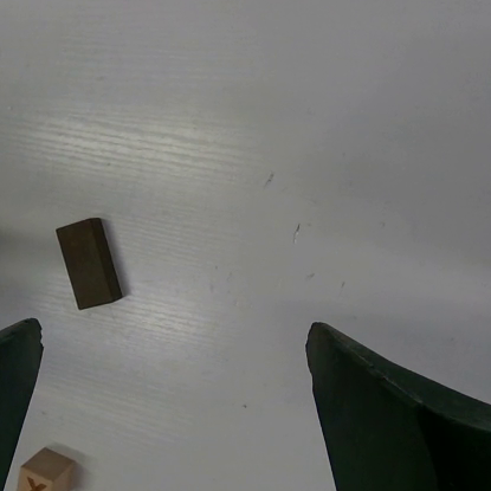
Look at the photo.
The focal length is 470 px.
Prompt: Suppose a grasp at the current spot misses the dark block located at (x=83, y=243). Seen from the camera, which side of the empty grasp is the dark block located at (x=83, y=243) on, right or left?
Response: left

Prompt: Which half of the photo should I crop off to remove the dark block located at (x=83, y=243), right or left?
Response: left

